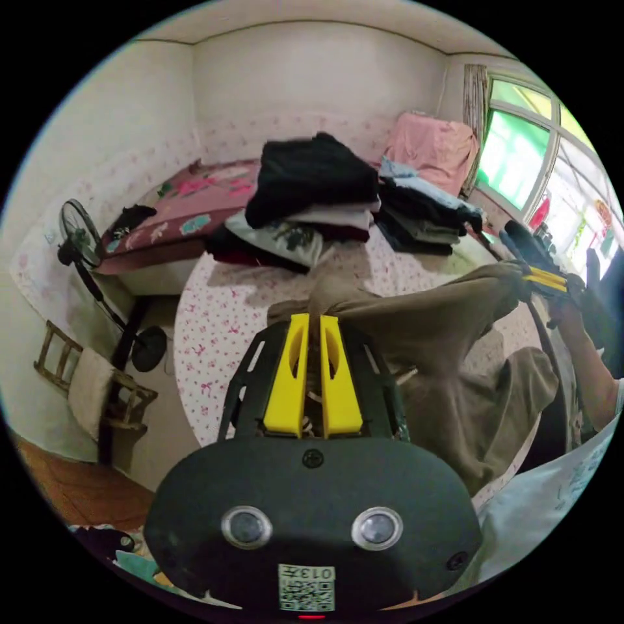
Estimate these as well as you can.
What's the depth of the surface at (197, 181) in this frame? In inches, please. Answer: 50.9in
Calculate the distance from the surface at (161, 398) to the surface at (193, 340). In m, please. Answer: 1.127m
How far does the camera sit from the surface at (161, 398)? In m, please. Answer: 0.944m
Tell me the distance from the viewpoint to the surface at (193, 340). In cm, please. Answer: 36.0cm
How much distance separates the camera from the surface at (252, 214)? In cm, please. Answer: 31.4cm
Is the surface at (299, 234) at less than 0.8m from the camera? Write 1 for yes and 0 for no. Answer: 1
